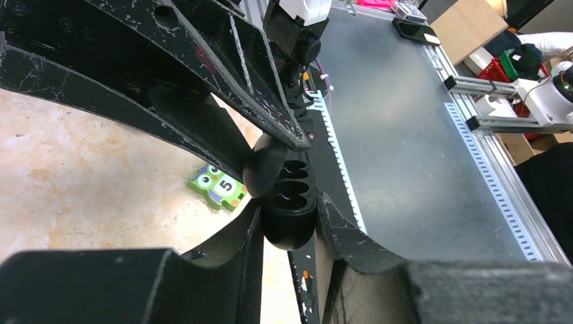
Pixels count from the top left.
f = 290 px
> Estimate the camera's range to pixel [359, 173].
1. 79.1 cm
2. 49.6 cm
2
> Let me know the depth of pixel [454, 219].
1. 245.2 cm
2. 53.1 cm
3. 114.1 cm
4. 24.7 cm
2
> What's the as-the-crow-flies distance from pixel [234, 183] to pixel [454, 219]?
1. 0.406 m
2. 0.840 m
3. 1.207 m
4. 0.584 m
1
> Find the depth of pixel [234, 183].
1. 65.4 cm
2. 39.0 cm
2
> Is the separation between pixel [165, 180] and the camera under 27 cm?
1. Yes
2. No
2
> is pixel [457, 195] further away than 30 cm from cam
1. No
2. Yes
2
